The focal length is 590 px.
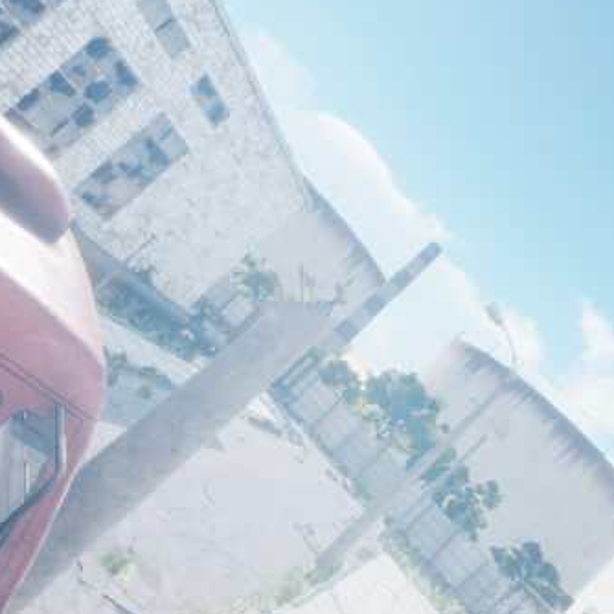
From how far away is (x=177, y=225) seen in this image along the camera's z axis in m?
31.6

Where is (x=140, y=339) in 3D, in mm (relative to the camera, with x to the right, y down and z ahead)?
(-6478, 1343, 23708)

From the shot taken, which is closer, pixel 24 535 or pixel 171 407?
pixel 24 535

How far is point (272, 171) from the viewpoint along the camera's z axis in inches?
1334

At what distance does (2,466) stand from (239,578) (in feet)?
34.4

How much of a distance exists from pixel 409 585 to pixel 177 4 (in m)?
28.8

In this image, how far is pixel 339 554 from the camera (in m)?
18.6

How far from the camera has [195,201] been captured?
31.3 m

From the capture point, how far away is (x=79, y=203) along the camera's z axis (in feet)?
86.7

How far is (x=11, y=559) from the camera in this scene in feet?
8.35

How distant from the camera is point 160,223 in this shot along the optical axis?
30702 millimetres

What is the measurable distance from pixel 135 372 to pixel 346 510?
60.5ft

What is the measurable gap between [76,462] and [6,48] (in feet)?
70.9

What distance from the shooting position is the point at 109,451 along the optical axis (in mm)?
4035

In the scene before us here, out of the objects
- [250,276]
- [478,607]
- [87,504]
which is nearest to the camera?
[87,504]

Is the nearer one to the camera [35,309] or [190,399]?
[35,309]

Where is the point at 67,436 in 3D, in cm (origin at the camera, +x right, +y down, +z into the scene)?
(-97, 54, 247)

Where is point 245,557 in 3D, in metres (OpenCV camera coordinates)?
(-1.43, 6.02, 13.93)

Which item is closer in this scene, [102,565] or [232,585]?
[102,565]

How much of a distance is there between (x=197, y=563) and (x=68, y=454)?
1017 centimetres

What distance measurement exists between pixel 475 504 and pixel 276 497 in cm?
3292

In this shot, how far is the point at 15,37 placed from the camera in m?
20.2

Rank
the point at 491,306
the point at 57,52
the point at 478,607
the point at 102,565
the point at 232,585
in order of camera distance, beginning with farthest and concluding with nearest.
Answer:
the point at 478,607 → the point at 57,52 → the point at 491,306 → the point at 232,585 → the point at 102,565
